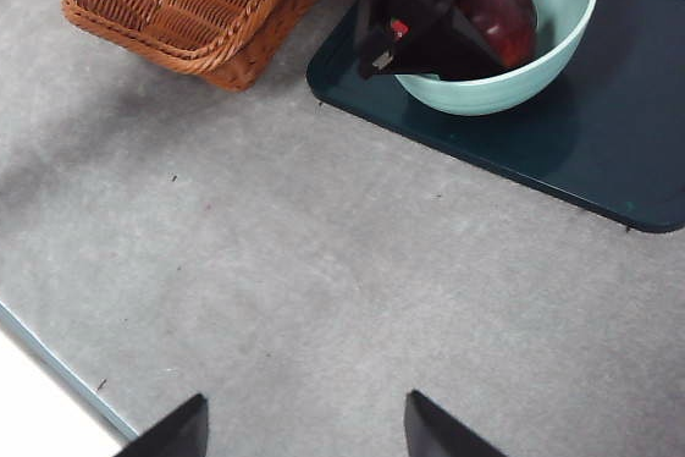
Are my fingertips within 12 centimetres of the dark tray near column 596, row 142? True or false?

false

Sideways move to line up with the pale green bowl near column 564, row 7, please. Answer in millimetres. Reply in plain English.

The left-right offset of the pale green bowl near column 564, row 7 with respect to the end effector is 149 millimetres right.

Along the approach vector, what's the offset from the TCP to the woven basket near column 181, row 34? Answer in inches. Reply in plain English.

The remaining forward travel before the fingers are even with the woven basket near column 181, row 34 is 15.8 inches.

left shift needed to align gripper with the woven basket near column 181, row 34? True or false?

true

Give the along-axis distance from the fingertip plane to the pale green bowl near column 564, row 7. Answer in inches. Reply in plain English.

The fingertips would draw level with the pale green bowl near column 564, row 7 after a forward move of 9.7 inches.

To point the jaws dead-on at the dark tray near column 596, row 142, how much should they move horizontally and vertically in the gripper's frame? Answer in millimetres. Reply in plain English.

To line the gripper up with the dark tray near column 596, row 142 in its own frame, it should move 167 millimetres right and 30 millimetres up.

